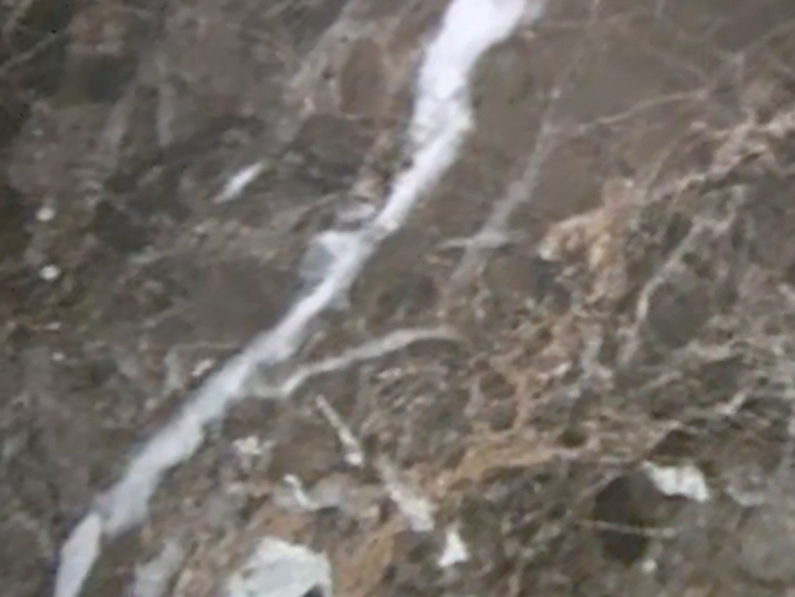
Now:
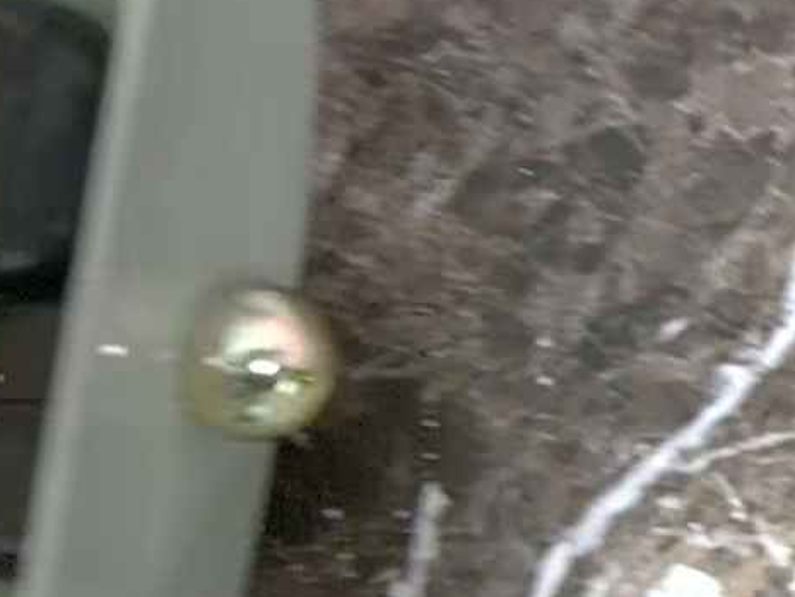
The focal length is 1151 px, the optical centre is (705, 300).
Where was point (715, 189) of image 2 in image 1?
out of view
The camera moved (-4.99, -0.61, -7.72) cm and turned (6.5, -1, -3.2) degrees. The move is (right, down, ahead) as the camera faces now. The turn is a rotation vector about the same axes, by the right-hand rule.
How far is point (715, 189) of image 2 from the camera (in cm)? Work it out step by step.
In image 1: out of view, so can't triangulate
Depth: about 22.9 cm
